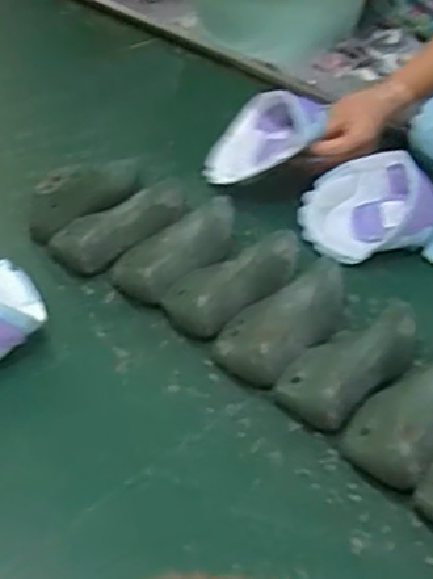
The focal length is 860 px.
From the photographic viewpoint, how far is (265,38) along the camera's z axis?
119.7cm

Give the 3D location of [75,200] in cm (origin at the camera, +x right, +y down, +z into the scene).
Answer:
(-14.2, -9.1, 86.7)

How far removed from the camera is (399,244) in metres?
0.872

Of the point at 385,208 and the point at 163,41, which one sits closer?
the point at 385,208

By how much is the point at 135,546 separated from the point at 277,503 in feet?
0.353

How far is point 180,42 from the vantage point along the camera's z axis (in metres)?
1.275

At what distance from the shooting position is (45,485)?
2.180 ft

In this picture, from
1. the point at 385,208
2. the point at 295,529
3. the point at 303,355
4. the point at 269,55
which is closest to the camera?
the point at 295,529

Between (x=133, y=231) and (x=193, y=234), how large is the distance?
60mm

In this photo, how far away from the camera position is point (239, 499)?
658 mm

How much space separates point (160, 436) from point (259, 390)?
93 millimetres

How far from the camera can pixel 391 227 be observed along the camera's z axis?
34.83 inches

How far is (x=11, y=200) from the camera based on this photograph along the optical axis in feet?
3.295

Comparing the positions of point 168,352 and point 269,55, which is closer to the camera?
point 168,352

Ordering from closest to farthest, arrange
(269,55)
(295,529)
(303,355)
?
1. (295,529)
2. (303,355)
3. (269,55)

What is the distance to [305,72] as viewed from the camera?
1210 millimetres

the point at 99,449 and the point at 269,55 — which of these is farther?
the point at 269,55

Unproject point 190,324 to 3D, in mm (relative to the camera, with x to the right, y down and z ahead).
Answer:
(-22, 30, 771)

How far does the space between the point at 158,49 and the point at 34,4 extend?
299 mm

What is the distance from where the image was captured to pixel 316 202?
0.912 m

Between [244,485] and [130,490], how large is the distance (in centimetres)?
8.5

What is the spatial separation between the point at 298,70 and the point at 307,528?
74.6 cm

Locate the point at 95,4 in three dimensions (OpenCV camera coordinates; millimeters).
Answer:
(-206, -481, 1414)
